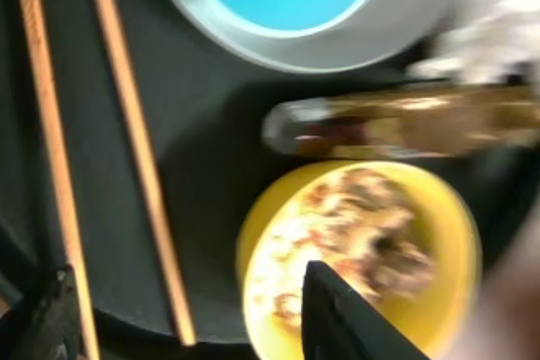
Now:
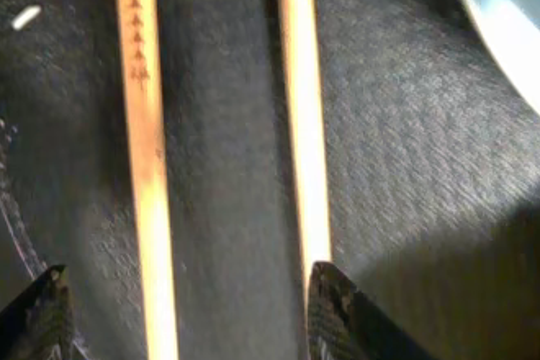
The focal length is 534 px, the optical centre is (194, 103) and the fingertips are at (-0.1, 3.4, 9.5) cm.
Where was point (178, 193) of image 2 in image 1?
[68, 140]
